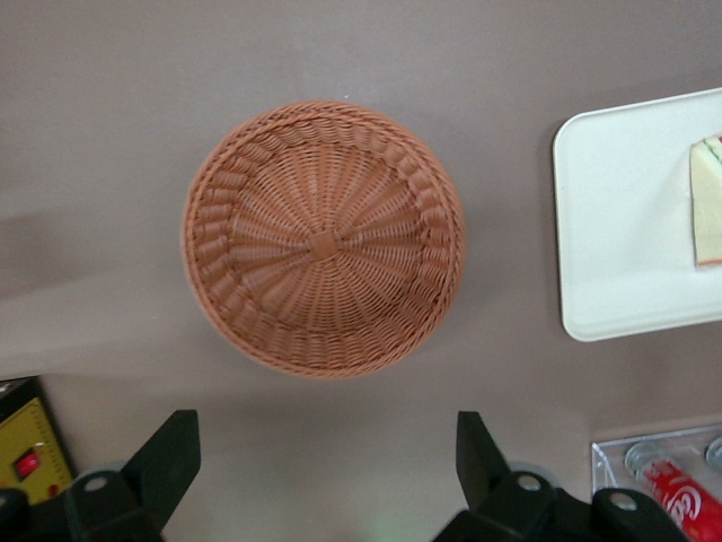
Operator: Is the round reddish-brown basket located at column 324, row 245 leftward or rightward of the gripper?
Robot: Left.
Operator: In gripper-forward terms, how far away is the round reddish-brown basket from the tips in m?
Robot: 0.341 m.
